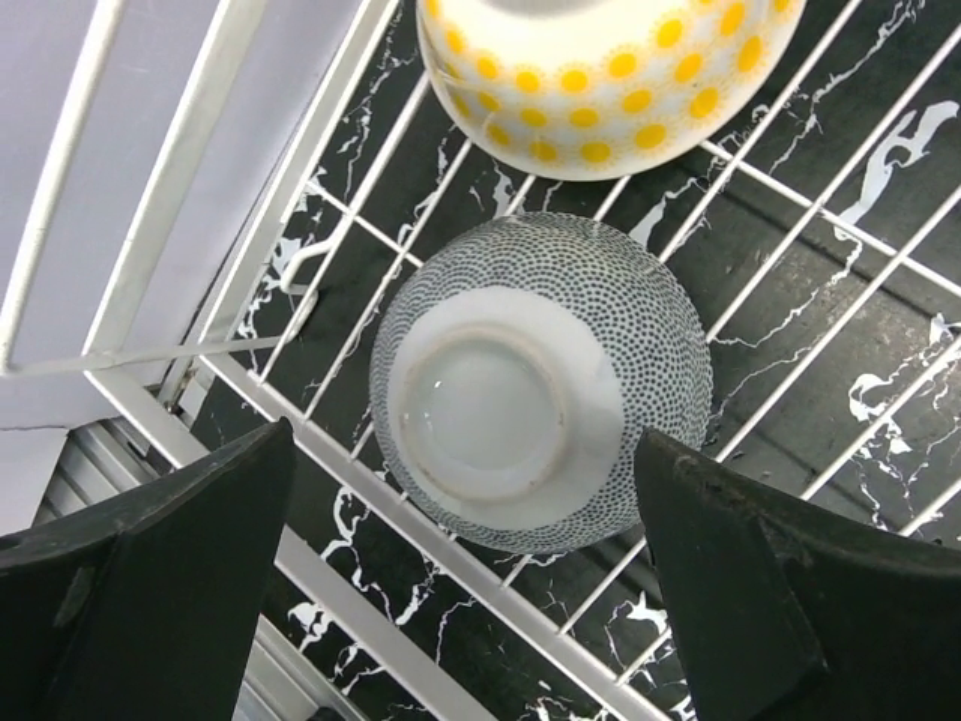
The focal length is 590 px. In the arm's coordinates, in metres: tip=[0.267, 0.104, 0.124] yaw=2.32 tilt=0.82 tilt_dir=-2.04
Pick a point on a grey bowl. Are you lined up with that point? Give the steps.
Grey bowl: at (541, 397)
Going straight down, the gripper lands at: (470, 434)
Gap right in the picture ≈ 0.019 m
Gap up in the picture ≈ 0.011 m
Picture right, in the arm's axes = (cos(yaw), sin(yaw)) = (cos(2.32), sin(2.32)) = (-0.681, 0.732)
Picture up, in the arm's axes = (-sin(yaw), cos(yaw)) = (-0.732, -0.681)
Move = gap right * picture right + gap up * picture up = 0.019 * (-0.681, 0.732) + 0.011 * (-0.732, -0.681) = (-0.021, 0.006) m
Goal = tip + move = (0.267, 0.104) + (-0.021, 0.006) = (0.246, 0.110) m
Distance to move = sqrt((-0.021)^2 + 0.006^2) = 0.022 m
Lined up (within 0.02 m)? 0.022 >= 0.02, so no
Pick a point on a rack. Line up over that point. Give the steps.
Rack: at (280, 193)
Going straight down, the gripper lands at: (470, 434)
Gap right in the picture ≈ -0.103 m
Gap up in the picture ≈ 0.077 m
Picture right, in the arm's axes = (cos(yaw), sin(yaw)) = (cos(2.32), sin(2.32)) = (-0.681, 0.732)
Picture up, in the arm's axes = (-sin(yaw), cos(yaw)) = (-0.732, -0.681)
Move = gap right * picture right + gap up * picture up = -0.103 * (-0.681, 0.732) + 0.077 * (-0.732, -0.681) = (0.014, -0.128) m
Goal = tip + move = (0.267, 0.104) + (0.014, -0.128) = (0.281, -0.024) m
Distance to move = sqrt(0.014^2 + (-0.128)^2) = 0.129 m
Lined up before the move (within 0.02 m)? 0.129 >= 0.02, so no
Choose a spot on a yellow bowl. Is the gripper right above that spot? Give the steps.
Yellow bowl: at (608, 77)
Going straight down, the gripper lands at: (470, 434)
Gap right in the picture ≈ 0.031 m
Gap up in the picture ≈ 0.092 m
Picture right, in the arm's axes = (cos(yaw), sin(yaw)) = (cos(2.32), sin(2.32)) = (-0.681, 0.732)
Picture up, in the arm's axes = (-sin(yaw), cos(yaw)) = (-0.732, -0.681)
Move = gap right * picture right + gap up * picture up = 0.031 * (-0.681, 0.732) + 0.092 * (-0.732, -0.681) = (-0.088, -0.040) m
Goal = tip + move = (0.267, 0.104) + (-0.088, -0.040) = (0.179, 0.064) m
Distance to move = sqrt((-0.088)^2 + (-0.040)^2) = 0.097 m
Lined up (within 0.02 m)? 0.097 >= 0.02, so no
